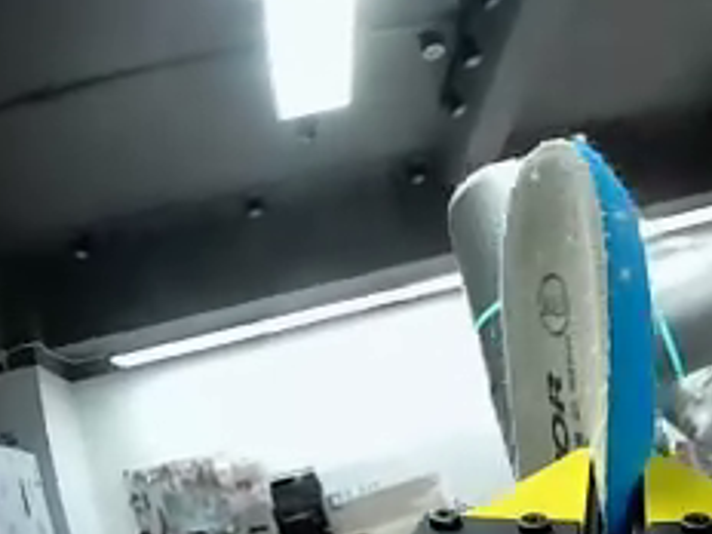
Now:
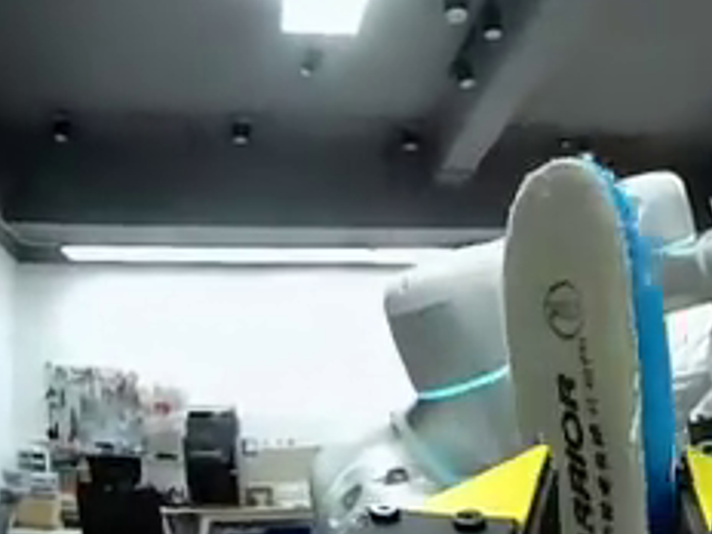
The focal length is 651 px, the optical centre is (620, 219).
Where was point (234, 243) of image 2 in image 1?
[274, 313]
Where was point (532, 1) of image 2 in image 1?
[504, 22]
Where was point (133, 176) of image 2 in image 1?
[162, 274]
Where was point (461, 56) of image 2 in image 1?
[448, 88]
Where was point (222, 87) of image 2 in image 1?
[227, 170]
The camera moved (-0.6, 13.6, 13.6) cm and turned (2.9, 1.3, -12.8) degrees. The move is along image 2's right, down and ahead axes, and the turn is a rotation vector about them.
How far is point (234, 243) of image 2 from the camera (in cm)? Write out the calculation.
Same point in image 1: (274, 313)
Lens distortion: too large to triangulate
Depth ≈ 396.8 cm
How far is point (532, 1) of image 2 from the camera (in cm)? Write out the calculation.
Same point in image 1: (504, 22)
Lens distortion: too large to triangulate
Depth ≈ 309.2 cm
